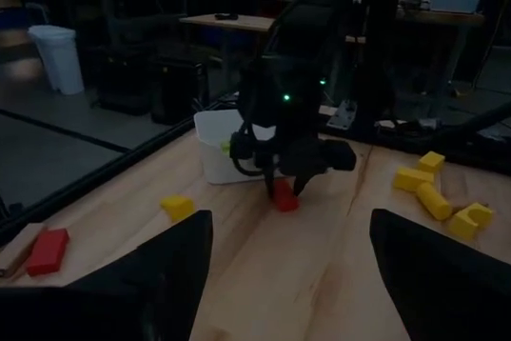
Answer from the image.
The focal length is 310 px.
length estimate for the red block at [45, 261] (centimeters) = 6.0
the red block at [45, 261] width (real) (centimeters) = 3.8
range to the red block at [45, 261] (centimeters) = 35.6
